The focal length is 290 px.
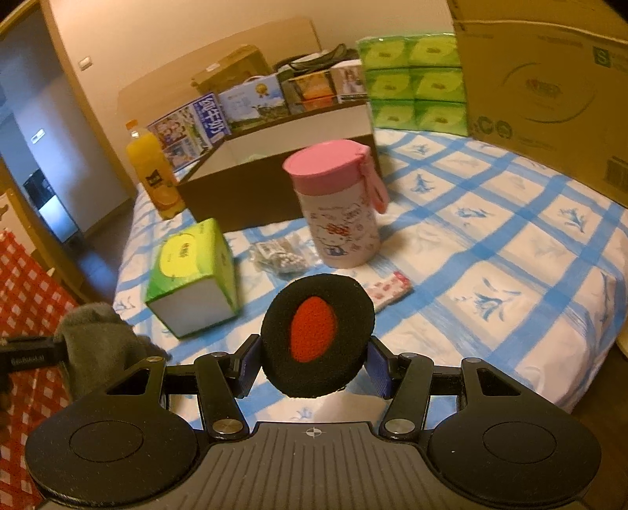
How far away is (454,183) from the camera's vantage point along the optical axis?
1.412ft

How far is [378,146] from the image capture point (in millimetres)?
613

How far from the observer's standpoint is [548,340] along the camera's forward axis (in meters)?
0.208

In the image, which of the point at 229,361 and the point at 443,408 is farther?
the point at 443,408

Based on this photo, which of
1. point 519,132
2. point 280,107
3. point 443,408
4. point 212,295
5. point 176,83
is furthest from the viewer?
point 176,83

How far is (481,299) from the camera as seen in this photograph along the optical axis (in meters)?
0.271

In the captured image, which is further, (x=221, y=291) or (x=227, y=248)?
(x=227, y=248)

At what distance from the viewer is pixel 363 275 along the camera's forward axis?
0.350 metres

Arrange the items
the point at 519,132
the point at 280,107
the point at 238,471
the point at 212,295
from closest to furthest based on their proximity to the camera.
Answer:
the point at 238,471 → the point at 212,295 → the point at 519,132 → the point at 280,107

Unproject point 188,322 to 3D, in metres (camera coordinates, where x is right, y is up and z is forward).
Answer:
(-0.155, -0.064, 0.341)

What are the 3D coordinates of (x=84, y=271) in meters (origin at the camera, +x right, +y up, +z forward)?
(-2.020, -0.001, 2.017)

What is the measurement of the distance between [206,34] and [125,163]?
991mm

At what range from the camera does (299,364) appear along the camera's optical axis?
0.407 feet

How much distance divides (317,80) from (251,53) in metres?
0.910

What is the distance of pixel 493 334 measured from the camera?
23.9cm

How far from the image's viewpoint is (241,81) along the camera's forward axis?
1350mm

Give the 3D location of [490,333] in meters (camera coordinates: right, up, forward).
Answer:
(0.172, -0.060, 0.242)

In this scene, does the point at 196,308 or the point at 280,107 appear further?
the point at 280,107

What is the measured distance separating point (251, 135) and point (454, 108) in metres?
0.466

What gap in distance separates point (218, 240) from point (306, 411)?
24.8 centimetres

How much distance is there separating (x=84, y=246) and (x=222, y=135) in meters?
2.591

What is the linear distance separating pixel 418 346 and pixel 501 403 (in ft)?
0.698

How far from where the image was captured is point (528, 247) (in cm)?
29.2
